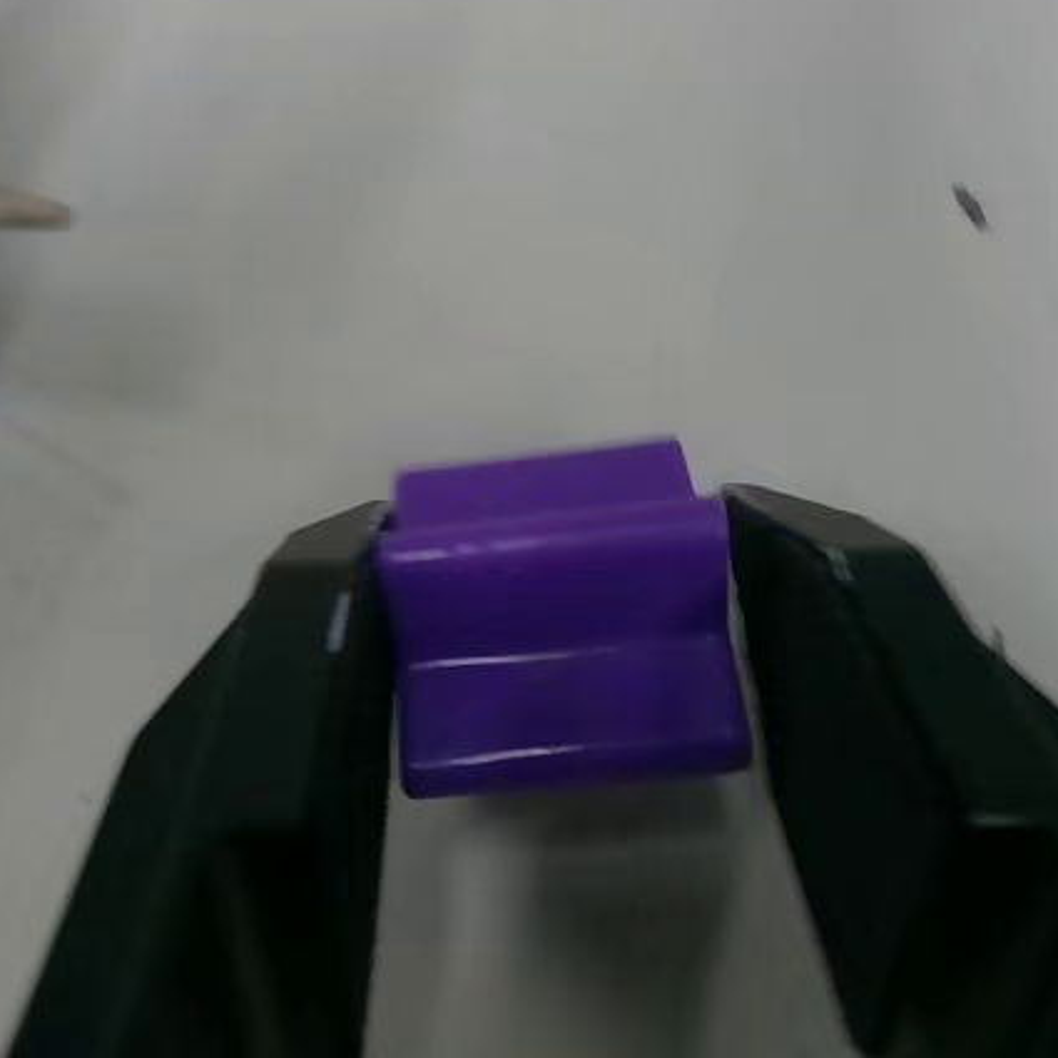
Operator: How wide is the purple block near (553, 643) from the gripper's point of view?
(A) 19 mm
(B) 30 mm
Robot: (B) 30 mm
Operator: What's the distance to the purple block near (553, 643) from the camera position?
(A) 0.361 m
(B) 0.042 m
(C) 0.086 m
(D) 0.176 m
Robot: (C) 0.086 m
